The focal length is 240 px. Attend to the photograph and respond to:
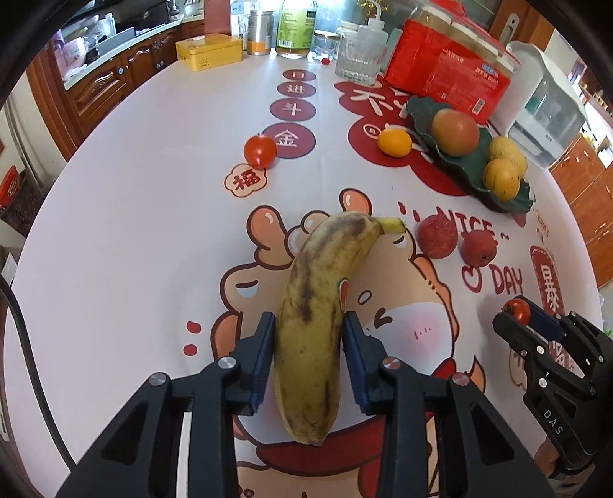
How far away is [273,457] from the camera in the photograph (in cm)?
10.1

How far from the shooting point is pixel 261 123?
218 mm

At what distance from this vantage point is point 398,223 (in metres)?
0.165

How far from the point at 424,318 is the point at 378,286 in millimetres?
42

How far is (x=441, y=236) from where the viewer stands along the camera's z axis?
0.500 feet

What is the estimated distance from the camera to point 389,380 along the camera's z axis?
0.071 m

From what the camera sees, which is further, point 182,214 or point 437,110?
point 437,110

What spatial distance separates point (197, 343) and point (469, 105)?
584 millimetres

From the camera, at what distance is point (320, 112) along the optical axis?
24.4 cm

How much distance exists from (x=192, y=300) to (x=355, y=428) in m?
0.129

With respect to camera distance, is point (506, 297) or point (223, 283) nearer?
point (223, 283)

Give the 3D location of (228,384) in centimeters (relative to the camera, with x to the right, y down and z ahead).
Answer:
(-2.6, 4.2, 6.9)

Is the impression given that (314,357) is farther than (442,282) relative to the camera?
No

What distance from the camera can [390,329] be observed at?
144 mm

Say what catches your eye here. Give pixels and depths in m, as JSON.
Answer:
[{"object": "bench", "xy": [134, 230], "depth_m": 0.149}, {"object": "banana", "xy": [312, 306], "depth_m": 0.100}]

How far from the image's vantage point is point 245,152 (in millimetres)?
172

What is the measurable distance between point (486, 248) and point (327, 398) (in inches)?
6.70

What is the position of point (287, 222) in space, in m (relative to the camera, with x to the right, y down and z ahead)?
(-0.013, -0.027, 0.168)
